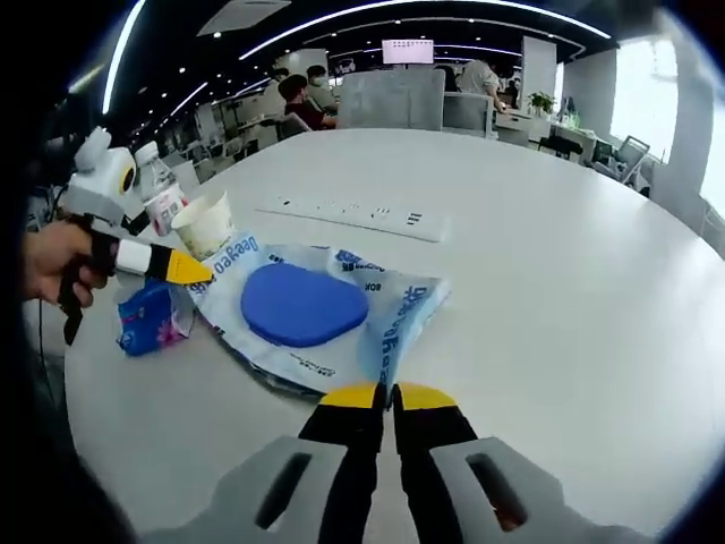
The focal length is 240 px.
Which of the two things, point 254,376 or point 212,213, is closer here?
point 254,376

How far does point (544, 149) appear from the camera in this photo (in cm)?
184.1

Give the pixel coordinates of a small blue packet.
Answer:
(147, 317)

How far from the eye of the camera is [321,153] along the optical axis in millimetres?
562

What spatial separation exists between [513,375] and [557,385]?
0.041 metres

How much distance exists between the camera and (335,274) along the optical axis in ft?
0.675

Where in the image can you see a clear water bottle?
(162, 198)

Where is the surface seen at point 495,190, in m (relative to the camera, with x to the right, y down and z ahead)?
(0.188, -0.141, 0.347)

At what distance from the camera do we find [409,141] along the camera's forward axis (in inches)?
23.62

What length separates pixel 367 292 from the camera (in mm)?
188

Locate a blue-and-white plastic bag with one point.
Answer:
(399, 317)

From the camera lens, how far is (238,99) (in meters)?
3.051

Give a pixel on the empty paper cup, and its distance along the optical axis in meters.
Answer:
[206, 224], 0.181 meters

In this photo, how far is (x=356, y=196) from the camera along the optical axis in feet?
1.129

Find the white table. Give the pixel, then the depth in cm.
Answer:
[566,249], 23.6 cm

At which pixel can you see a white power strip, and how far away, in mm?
(351, 213), 308 mm

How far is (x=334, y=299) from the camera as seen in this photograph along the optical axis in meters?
0.183

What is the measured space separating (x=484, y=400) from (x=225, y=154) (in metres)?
4.987

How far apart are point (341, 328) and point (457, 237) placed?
0.547 ft

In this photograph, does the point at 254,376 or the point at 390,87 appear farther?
the point at 390,87

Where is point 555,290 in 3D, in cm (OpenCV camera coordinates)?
(17.3, 1.4, 19.3)

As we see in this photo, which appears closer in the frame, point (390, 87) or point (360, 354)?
point (360, 354)

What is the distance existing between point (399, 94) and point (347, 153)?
22.39 inches
